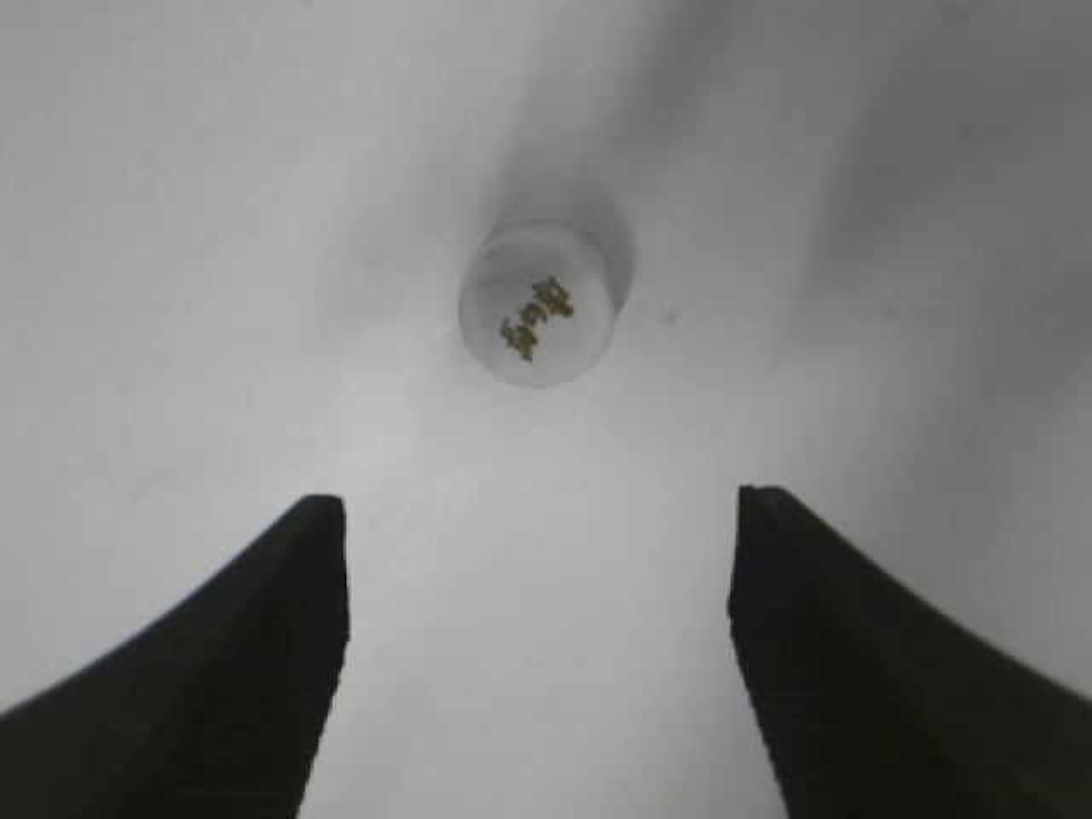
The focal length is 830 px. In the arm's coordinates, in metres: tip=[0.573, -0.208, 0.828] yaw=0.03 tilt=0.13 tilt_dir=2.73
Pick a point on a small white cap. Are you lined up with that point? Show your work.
Small white cap: at (536, 302)
Going straight down, the gripper lands at: (563, 426)
Gap right in the picture ≈ -0.004 m
Gap up in the picture ≈ 0.028 m
Picture right, in the arm's axes = (cos(yaw), sin(yaw)) = (cos(0.03), sin(0.03)) = (1.000, 0.030)
Picture up, in the arm's axes = (-sin(yaw), cos(yaw)) = (-0.030, 1.000)
Move = gap right × picture right + gap up × picture up = -0.004 × (1.000, 0.030) + 0.028 × (-0.030, 1.000) = (-0.005, 0.028) m
Goal = tip + move = (0.573, -0.208) + (-0.005, 0.028) = (0.568, -0.180) m
Length of the move = √((-0.005)² + 0.028²) = 0.028 m
Lined up (within 0.02 m)? 0.028 ≥ 0.02, so no
